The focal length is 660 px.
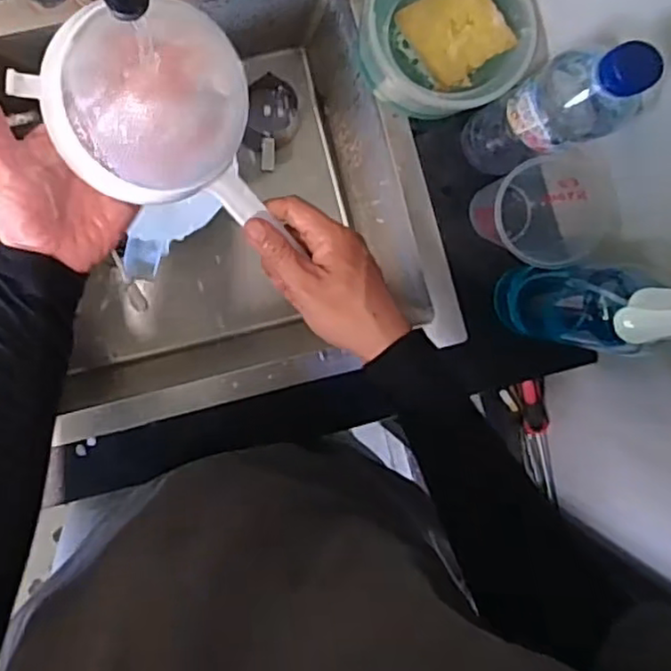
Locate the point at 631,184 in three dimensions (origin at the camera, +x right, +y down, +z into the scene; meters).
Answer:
(0.220, -0.119, 0.522)

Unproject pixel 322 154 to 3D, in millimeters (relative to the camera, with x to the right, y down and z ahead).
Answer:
(-17, -224, 788)

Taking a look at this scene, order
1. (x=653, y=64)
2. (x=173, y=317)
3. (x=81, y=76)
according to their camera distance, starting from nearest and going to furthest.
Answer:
(x=81, y=76)
(x=653, y=64)
(x=173, y=317)

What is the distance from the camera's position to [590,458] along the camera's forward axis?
762 mm

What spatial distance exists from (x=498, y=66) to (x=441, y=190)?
12.5 cm

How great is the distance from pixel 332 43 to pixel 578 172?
11.15 inches

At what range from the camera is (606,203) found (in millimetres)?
552

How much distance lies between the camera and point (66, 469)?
59.0 centimetres

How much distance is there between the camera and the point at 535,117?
47.0 cm

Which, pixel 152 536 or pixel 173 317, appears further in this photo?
pixel 173 317

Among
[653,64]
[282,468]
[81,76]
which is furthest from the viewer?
[282,468]

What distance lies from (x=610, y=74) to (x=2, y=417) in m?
0.424

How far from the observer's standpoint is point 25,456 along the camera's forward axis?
39.7 cm

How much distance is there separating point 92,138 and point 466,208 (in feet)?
1.237

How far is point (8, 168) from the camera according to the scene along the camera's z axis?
1.190ft

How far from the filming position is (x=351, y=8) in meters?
0.585

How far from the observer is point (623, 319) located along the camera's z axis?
440mm

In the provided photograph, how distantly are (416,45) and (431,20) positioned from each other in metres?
0.023

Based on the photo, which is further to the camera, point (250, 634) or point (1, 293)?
point (1, 293)

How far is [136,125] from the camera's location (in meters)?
0.365

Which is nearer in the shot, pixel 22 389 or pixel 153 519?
pixel 22 389

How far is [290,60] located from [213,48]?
0.409 metres

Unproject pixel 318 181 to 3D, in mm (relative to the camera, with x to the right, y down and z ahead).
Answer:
(-23, -191, 793)
